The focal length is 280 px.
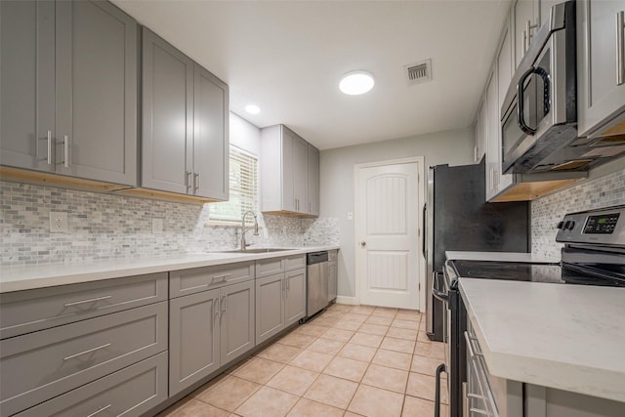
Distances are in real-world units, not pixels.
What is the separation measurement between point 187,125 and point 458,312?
6.68 feet

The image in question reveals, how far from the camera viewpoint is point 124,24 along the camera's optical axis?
1598 mm

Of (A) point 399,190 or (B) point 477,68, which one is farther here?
(A) point 399,190

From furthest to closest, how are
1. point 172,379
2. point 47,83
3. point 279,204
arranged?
point 279,204 → point 172,379 → point 47,83

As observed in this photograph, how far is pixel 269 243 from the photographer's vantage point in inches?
138

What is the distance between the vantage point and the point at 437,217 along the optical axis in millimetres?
2578

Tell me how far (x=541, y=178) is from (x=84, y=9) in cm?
249

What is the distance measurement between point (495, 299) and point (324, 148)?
3682 mm

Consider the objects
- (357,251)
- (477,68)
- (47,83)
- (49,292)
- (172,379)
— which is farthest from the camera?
(357,251)

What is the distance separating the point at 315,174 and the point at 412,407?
306cm

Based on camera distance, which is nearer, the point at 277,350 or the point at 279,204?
the point at 277,350

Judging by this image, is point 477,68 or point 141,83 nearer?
point 141,83

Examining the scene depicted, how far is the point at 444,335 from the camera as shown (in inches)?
74.0

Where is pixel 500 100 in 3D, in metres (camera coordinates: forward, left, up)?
(1.83, -1.25, 0.72)

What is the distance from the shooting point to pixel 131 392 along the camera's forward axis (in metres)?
1.35

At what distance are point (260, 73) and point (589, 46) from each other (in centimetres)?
199

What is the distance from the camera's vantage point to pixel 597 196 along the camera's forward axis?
125 cm

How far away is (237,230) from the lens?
2961 millimetres

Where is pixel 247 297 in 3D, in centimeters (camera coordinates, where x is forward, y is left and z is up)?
(216, 51, -70)

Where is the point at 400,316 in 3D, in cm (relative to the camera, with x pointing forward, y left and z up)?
(337, -108, -133)

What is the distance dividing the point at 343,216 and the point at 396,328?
168cm

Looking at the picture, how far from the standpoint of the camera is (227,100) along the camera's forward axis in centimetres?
236

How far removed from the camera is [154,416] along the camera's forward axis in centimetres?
153
